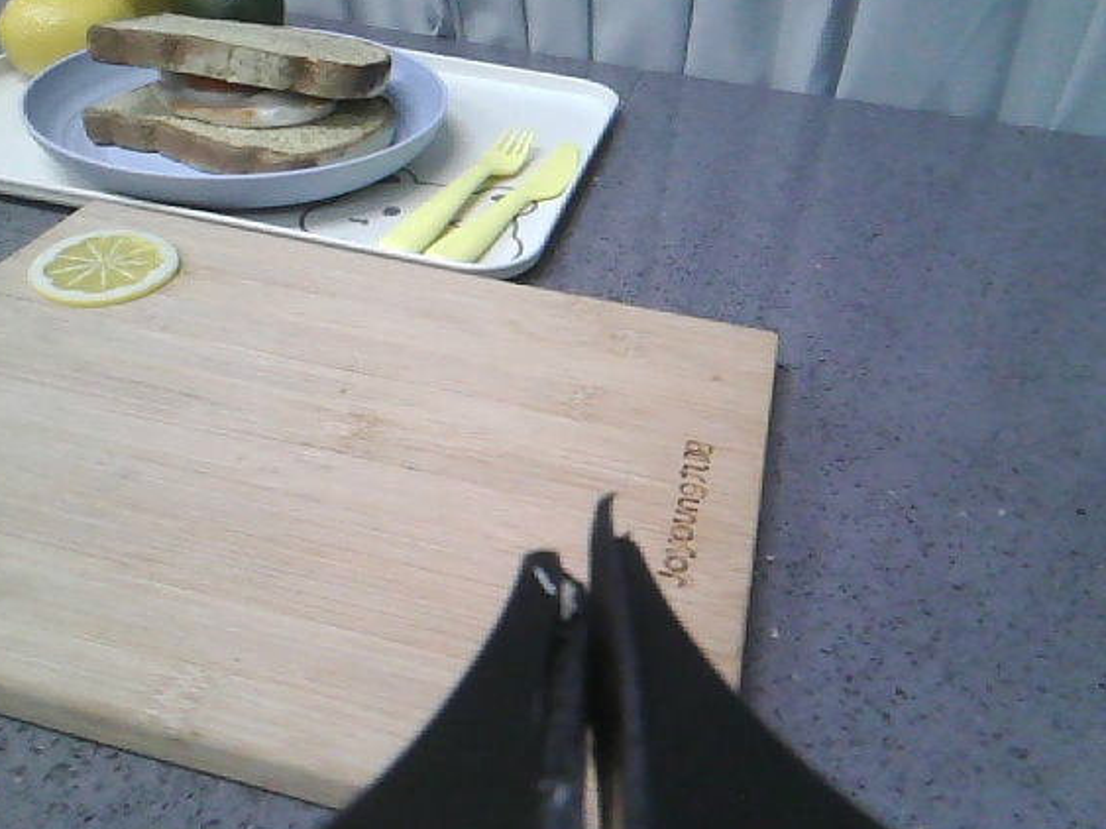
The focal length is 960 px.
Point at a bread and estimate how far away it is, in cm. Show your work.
Location: (238, 54)
Endpoints: (92, 28), (389, 75)
Size in pixels = sqrt((389 - 92)**2 + (75 - 28)**2) = 301 px
Actual size ~ 15.5 cm
Depth = focal length * actual size / size in pixels = 960 * 15.5 / 301 = 49.4 cm
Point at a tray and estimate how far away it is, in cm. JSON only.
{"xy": [578, 103], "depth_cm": 65.1}
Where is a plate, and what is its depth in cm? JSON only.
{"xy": [411, 114], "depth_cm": 57.0}
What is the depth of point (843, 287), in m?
0.490
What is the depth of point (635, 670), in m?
0.084
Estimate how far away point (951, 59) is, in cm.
67.9
